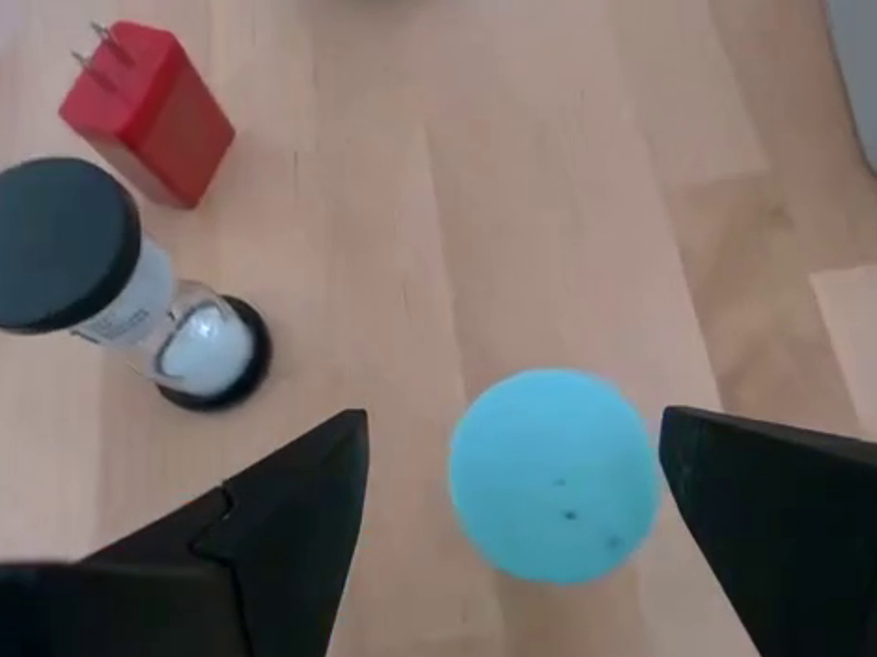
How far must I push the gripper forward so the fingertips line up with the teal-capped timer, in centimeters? 1.1 cm
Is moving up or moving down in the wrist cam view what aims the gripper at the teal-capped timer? down
